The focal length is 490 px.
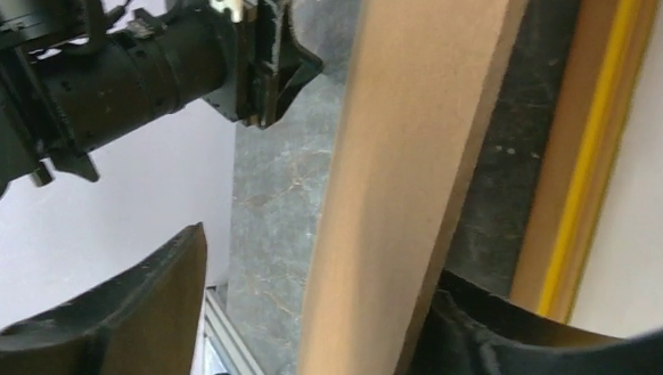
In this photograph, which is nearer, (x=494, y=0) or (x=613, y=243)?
(x=494, y=0)

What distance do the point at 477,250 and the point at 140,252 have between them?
516 mm

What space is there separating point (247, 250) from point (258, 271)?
0.118 ft

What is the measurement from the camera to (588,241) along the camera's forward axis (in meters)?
0.208

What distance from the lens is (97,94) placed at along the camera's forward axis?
25.6 centimetres

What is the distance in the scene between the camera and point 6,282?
22.69 inches

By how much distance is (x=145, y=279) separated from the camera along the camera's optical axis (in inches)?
3.77

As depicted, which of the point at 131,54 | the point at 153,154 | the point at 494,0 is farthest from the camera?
the point at 153,154

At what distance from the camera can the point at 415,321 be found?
0.094 m

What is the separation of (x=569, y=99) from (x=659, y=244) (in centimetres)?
6.3

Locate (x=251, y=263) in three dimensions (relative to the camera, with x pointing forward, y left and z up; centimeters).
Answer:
(55.2, 9.1, -8.6)

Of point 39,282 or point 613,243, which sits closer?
point 613,243

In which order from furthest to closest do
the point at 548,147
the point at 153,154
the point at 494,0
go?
1. the point at 153,154
2. the point at 548,147
3. the point at 494,0

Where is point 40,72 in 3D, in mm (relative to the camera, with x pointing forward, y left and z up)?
(240, 150, 59)

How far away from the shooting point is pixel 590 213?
0.204m

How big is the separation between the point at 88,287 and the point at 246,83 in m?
0.461

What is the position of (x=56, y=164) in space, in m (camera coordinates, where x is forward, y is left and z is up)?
(0.264, 0.154, 0.013)

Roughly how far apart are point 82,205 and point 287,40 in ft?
1.385

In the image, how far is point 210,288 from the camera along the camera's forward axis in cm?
71.1

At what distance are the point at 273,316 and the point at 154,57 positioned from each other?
1.019 feet

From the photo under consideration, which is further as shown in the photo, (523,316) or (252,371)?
(252,371)

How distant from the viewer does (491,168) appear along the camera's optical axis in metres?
0.256

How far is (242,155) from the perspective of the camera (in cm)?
56.3
